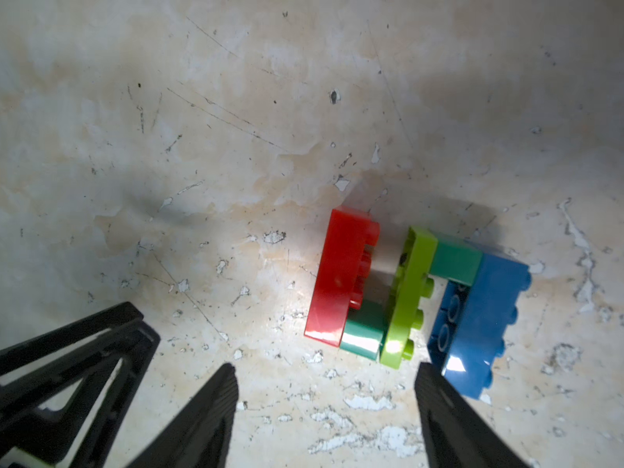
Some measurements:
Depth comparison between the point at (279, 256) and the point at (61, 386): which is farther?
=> the point at (279, 256)
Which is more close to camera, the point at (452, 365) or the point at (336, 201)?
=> the point at (452, 365)
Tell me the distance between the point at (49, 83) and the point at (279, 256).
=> 204 millimetres
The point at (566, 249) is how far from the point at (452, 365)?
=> 81 millimetres
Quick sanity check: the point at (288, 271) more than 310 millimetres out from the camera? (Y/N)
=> N
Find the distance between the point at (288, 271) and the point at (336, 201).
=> 51 millimetres
